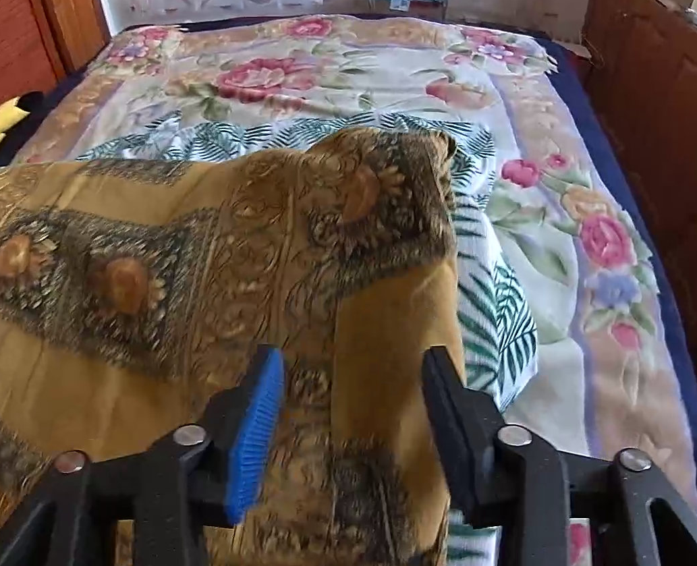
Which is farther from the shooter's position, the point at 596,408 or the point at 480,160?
the point at 480,160

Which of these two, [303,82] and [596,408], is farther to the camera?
[303,82]

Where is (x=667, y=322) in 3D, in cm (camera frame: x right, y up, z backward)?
(54.2, -7.8, -55.5)

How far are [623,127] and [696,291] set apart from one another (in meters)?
0.749

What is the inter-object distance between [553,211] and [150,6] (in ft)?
6.825

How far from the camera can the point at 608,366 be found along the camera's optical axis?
1.686ft

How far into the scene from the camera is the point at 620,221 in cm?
65.6

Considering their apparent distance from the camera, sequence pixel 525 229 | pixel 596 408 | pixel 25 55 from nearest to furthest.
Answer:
1. pixel 596 408
2. pixel 525 229
3. pixel 25 55

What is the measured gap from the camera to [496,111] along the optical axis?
81.7cm

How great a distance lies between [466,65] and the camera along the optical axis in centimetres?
94.8

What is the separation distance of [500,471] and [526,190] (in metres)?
0.712

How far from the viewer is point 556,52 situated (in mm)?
1032

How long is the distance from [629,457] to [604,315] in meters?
0.597

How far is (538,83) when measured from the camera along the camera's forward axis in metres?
0.908

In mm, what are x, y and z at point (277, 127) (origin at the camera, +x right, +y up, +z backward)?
(-137, 296, -751)

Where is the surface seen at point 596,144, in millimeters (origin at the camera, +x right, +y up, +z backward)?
(557, 302, -776)

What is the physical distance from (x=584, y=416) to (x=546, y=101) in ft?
2.422

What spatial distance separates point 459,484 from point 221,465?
0.150ft

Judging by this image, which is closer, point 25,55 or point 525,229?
point 525,229

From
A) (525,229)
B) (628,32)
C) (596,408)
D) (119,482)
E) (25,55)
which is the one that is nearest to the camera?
(119,482)

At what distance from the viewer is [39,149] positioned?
0.735 metres

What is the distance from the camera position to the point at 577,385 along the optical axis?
0.501m

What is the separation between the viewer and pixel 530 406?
1.611ft
